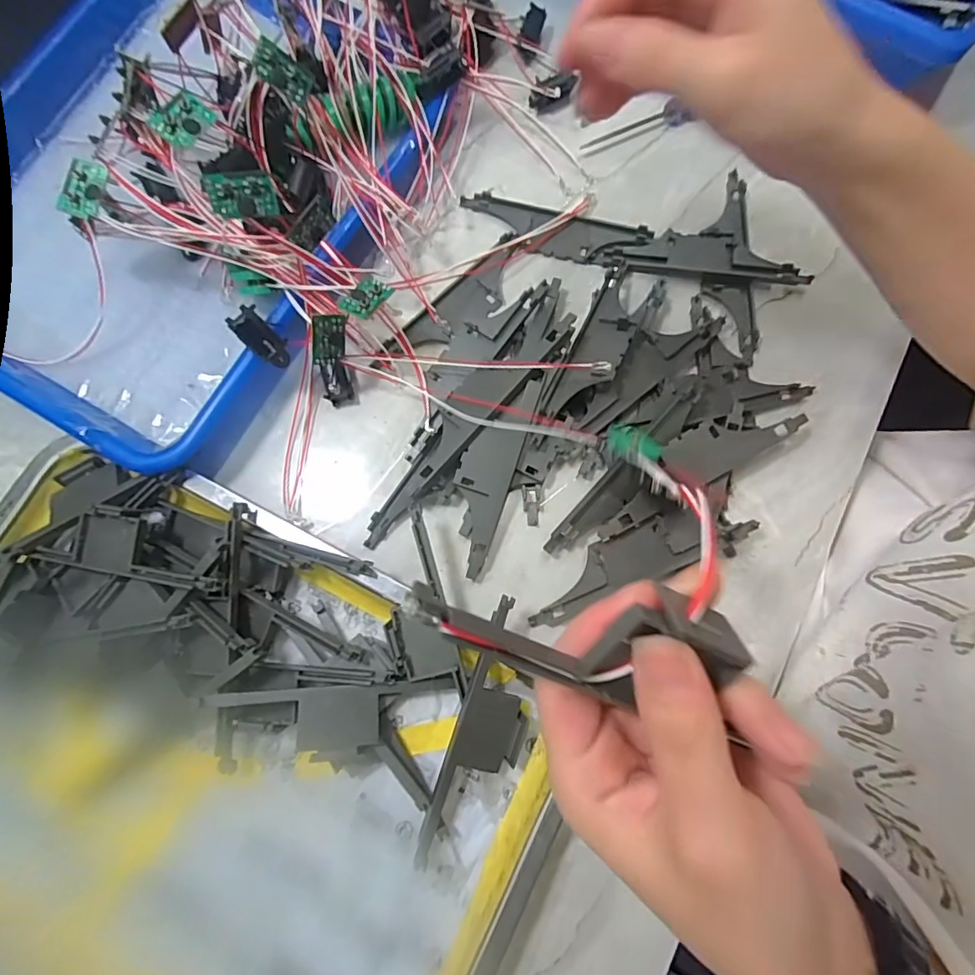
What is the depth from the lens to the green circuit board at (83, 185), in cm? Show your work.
Edges: (94, 160), (74, 218)
Actual size across the view: about 3.2 cm
Size in the image = sqrt((94 - 74)^2 + (218 - 160)^2) = 61 px
Focal length: about 510 px
Distance from the camera = focal length * actual size / size in the image = 510 * 3.2 / 61 = 26.8 cm
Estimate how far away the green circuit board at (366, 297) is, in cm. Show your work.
Edges: (381, 281), (347, 315)
Actual size across the view: about 2.6 cm
Size in the image = sqrt((381 - 347)^2 + (315 - 281)^2) = 48 px
Distance from the camera = focal length * actual size / size in the image = 510 * 2.6 / 48 = 27.6 cm
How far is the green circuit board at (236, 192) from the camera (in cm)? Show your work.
Edges: (207, 198), (278, 193)
Actual size across the view: about 3.3 cm
Size in the image = sqrt((278 - 207)^2 + (198 - 193)^2) = 71 px
Distance from the camera = focal length * actual size / size in the image = 510 * 3.3 / 71 = 23.7 cm
